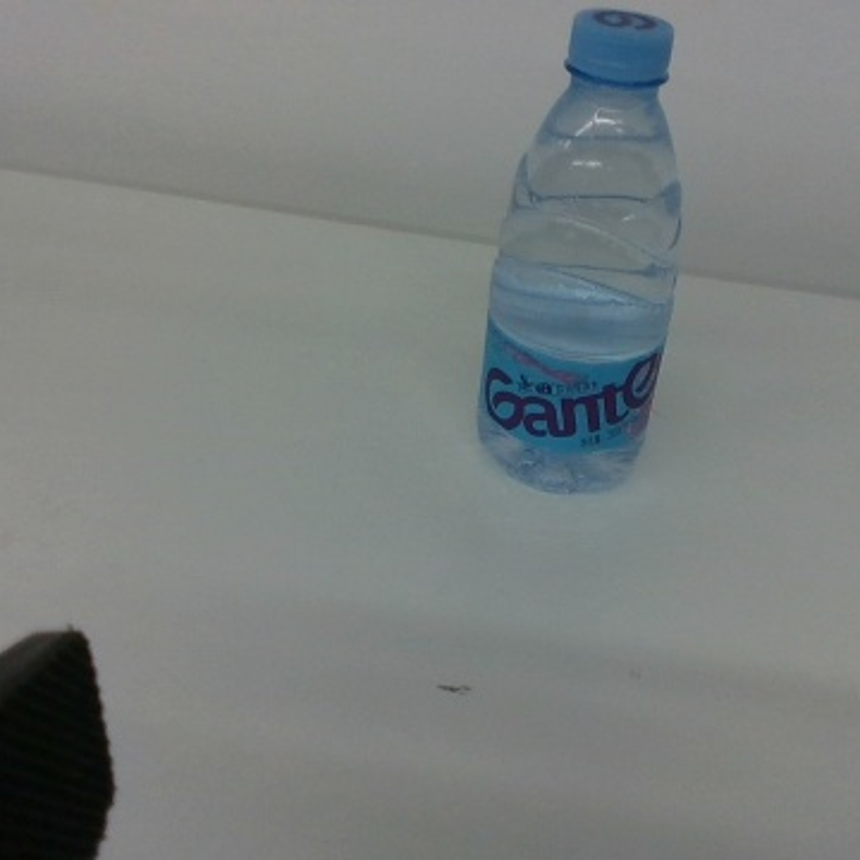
<question>Check whether the bottle at (584, 278) sits less than 0.2 meters away from the jaw tips. (yes/no)</question>
<answer>no</answer>
<question>Are the gripper fingertips closer than 0.4 meters to the blue cap at (619, 39)? (yes/no)</question>
<answer>yes</answer>
